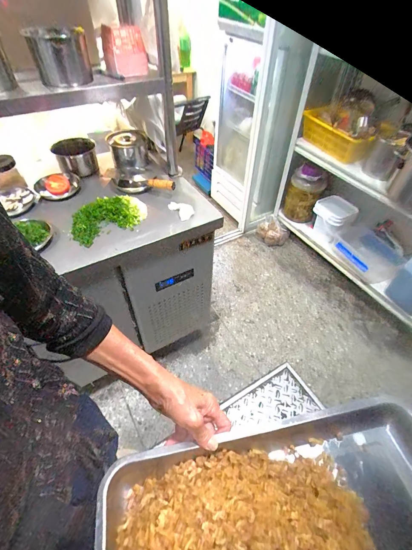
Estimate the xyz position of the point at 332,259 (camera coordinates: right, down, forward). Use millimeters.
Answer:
(748, -95, 1643)

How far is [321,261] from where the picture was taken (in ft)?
5.62

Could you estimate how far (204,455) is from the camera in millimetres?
419

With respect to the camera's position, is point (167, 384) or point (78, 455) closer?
point (78, 455)

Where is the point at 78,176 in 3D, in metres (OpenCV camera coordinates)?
(-0.434, -0.334, 0.940)

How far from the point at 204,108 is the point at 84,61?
192.1 centimetres

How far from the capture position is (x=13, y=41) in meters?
0.69

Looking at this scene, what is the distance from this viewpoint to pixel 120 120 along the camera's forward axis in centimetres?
133.9

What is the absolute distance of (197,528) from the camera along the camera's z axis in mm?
329

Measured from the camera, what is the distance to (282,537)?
1.071ft

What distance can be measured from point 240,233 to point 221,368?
974mm

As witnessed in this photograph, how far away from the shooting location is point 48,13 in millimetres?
845

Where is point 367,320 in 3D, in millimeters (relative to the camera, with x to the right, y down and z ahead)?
(893, 251, 1533)

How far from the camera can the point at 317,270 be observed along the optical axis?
1.72 meters

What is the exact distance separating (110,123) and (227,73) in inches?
40.31

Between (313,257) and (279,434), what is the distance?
148.3 cm

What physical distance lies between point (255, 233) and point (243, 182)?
14.96 inches

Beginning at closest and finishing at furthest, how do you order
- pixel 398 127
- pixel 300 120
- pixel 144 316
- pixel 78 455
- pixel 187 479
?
pixel 78 455 < pixel 187 479 < pixel 144 316 < pixel 398 127 < pixel 300 120

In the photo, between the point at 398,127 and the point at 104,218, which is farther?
the point at 398,127

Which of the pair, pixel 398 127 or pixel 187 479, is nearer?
pixel 187 479

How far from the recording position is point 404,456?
430 mm

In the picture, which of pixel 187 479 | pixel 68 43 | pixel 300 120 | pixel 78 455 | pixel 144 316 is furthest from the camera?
pixel 300 120

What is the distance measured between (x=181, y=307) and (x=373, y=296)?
1.08 metres
